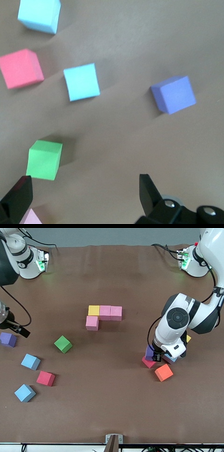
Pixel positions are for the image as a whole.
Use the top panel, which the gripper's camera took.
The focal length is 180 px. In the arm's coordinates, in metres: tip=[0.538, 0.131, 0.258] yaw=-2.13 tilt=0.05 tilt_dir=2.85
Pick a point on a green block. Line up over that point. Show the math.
Green block: at (44, 159)
Where the gripper would land: (90, 118)
Error right in the picture: about -0.095 m
Error up in the picture: about -0.070 m
Picture right, in the arm's axes = (cos(yaw), sin(yaw)) = (cos(-2.13), sin(-2.13)) = (-0.531, -0.848)
Picture up, in the arm's axes = (-sin(yaw), cos(yaw)) = (0.848, -0.531)
Move = error right * picture right + error up * picture up = -0.095 * (-0.531, -0.848) + (-0.070) * (0.848, -0.531) = (-0.009, 0.118) m
Goal = tip + move = (0.538, 0.131) + (-0.009, 0.118) = (0.529, 0.249) m
Length of the move = sqrt((-0.009)^2 + 0.118^2) = 0.118 m
Lined up before moving (within 0.02 m)? 0.118 >= 0.02, so no
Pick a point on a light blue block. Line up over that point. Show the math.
Light blue block: at (82, 81)
Where the gripper would land: (90, 118)
Error right in the picture: about -0.014 m
Error up in the picture: about 0.086 m
Picture right, in the arm's axes = (cos(yaw), sin(yaw)) = (cos(-2.13), sin(-2.13)) = (-0.531, -0.848)
Picture up, in the arm's axes = (-sin(yaw), cos(yaw)) = (0.848, -0.531)
Move = error right * picture right + error up * picture up = -0.014 * (-0.531, -0.848) + 0.086 * (0.848, -0.531) = (0.080, -0.034) m
Goal = tip + move = (0.538, 0.131) + (0.080, -0.034) = (0.618, 0.097) m
Length of the move = sqrt(0.080^2 + (-0.034)^2) = 0.087 m
Lined up before moving (within 0.02 m)? 0.087 >= 0.02, so no
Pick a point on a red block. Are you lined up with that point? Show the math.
Red block: at (20, 68)
Where the gripper would land: (90, 118)
Error right in the picture: about -0.129 m
Error up in the picture: about 0.113 m
Picture right, in the arm's axes = (cos(yaw), sin(yaw)) = (cos(-2.13), sin(-2.13)) = (-0.531, -0.848)
Picture up, in the arm's axes = (-sin(yaw), cos(yaw)) = (0.848, -0.531)
Move = error right * picture right + error up * picture up = -0.129 * (-0.531, -0.848) + 0.113 * (0.848, -0.531) = (0.164, 0.049) m
Goal = tip + move = (0.538, 0.131) + (0.164, 0.049) = (0.702, 0.180) m
Length of the move = sqrt(0.164^2 + 0.049^2) = 0.171 m
Lined up (within 0.02 m)? 0.171 >= 0.02, so no
